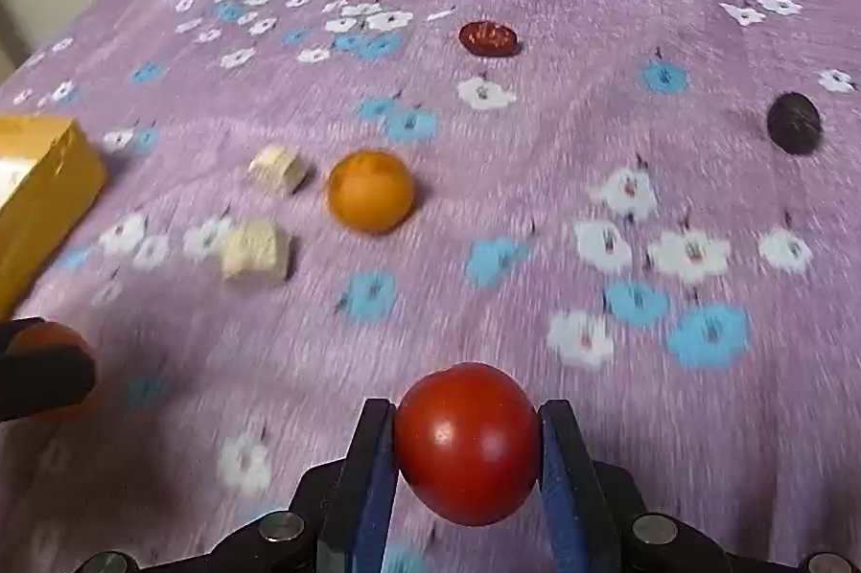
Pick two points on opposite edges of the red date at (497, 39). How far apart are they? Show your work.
Real size ≈ 3.0 cm
Edges: (458, 39), (519, 39)
Size in pixels = 519 - 458 = 61 px
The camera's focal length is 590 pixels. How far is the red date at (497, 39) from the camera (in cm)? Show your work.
Depth = focal length × real size / size in pixels = 590 × 3.0 / 61 = 29.0 cm
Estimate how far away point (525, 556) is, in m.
0.134
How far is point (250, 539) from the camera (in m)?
0.073
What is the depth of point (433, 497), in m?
0.107
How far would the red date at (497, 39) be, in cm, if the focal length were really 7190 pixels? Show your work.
Depth = focal length × real size / size in pixels = 7190 × 3.0 / 61 = 353.6 cm
